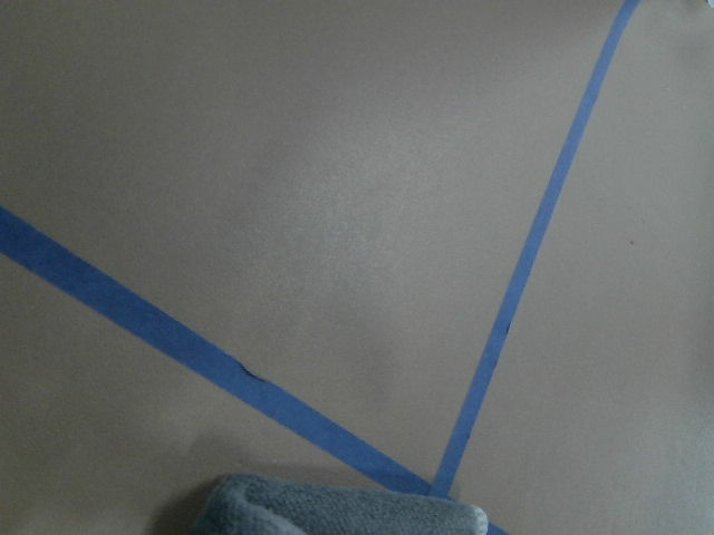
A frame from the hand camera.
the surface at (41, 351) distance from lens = 14.1 centimetres
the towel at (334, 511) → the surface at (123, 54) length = 16.0 centimetres
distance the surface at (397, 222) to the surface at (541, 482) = 14.4 centimetres
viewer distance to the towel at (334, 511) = 17.1 centimetres
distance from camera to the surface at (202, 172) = 17.0 centimetres
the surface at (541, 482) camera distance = 24.5 centimetres
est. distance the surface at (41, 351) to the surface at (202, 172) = 7.1 centimetres
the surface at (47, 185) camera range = 14.5 centimetres
